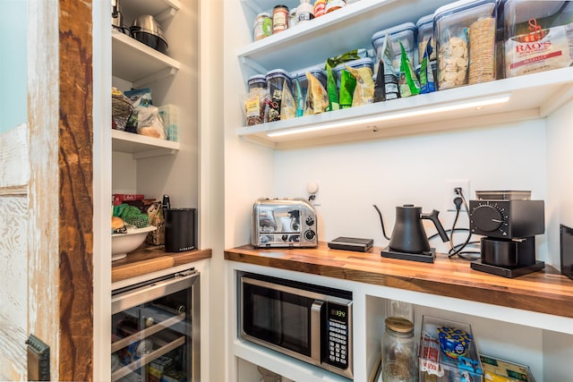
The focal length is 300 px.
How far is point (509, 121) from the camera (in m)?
1.065
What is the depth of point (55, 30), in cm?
59.3
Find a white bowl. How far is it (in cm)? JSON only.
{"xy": [128, 241], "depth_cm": 106.4}
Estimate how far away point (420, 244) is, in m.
1.067
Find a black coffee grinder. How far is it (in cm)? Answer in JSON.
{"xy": [507, 232], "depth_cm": 87.3}
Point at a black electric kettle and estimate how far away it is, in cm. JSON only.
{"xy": [412, 230], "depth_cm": 108.0}
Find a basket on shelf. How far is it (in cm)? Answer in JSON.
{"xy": [120, 109], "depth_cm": 113.4}
